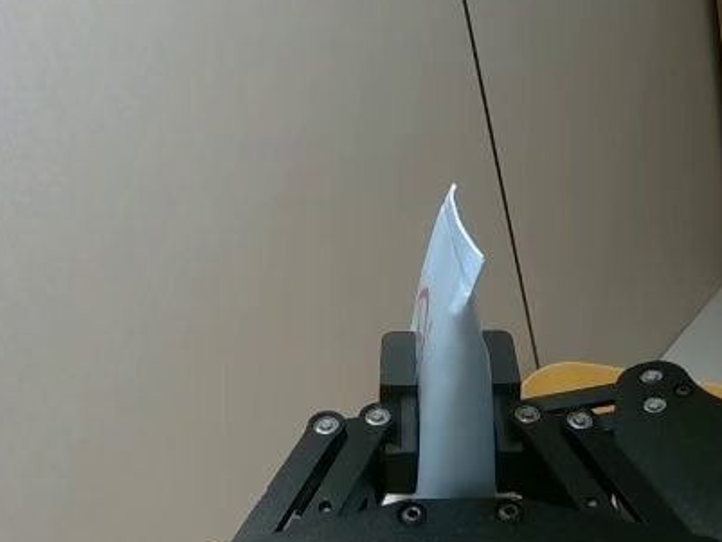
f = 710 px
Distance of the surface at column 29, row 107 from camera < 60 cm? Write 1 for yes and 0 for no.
1
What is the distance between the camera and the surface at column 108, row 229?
35.1 cm
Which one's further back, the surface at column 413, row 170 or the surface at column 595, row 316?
The surface at column 595, row 316
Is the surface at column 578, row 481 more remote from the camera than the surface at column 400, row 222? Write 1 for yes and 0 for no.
0
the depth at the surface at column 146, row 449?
37.9 cm
